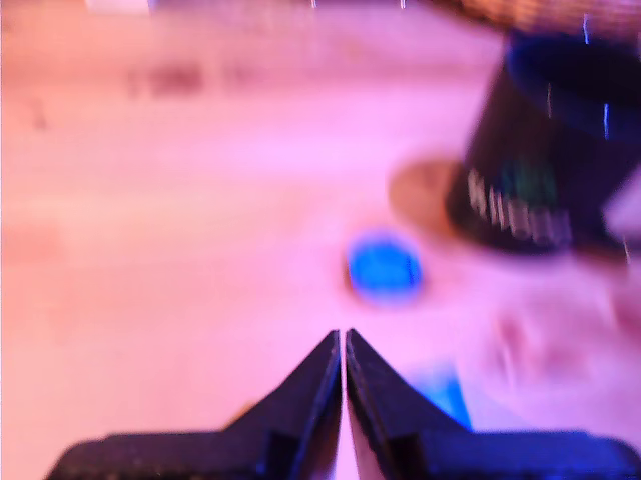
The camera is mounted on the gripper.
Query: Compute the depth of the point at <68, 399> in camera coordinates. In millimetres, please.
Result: Its depth is about 183 millimetres.
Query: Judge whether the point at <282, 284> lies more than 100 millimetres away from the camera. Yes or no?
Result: Yes.
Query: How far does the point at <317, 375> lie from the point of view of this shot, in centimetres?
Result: Somewhere near 10.2 centimetres.
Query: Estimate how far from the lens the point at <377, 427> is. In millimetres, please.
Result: Roughly 81 millimetres from the viewpoint.
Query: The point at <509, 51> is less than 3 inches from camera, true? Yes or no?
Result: No.
